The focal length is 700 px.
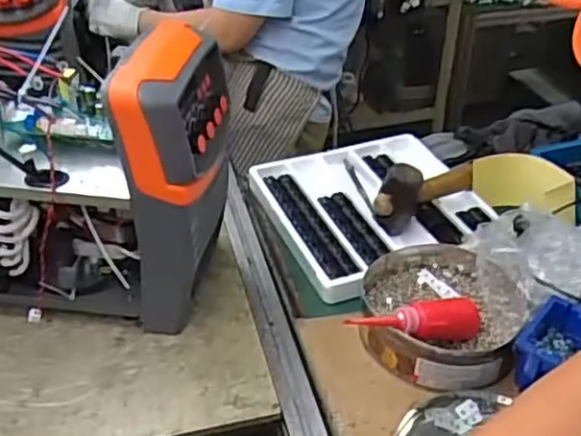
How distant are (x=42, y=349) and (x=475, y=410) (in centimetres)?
51.9

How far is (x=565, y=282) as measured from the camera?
33.18 inches

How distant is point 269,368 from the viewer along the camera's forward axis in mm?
833

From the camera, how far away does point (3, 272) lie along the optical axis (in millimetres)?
886

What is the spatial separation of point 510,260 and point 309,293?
0.834 ft

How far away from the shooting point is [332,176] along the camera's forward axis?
1121 millimetres

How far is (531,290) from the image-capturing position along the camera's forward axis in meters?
0.812

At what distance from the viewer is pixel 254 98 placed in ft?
4.532

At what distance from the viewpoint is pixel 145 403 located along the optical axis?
2.597 feet

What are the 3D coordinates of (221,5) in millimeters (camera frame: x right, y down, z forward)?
(-125, -385, 1270)

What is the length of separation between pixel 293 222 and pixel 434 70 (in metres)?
1.554

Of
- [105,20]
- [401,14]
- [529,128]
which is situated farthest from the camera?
[401,14]

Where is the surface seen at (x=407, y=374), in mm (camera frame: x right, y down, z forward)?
(131, 175, 779)

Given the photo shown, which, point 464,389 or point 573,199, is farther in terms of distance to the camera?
point 573,199

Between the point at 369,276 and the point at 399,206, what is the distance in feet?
0.449

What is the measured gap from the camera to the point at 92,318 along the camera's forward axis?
0.891 meters

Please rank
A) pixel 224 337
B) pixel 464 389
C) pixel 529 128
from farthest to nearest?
pixel 529 128 > pixel 224 337 > pixel 464 389

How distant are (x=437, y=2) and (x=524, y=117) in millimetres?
926

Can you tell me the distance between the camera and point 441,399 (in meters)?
0.761

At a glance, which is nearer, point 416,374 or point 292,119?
point 416,374

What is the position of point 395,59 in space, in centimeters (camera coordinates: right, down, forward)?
(34.1, -51.8, 226.5)

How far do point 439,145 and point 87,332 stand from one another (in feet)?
2.216
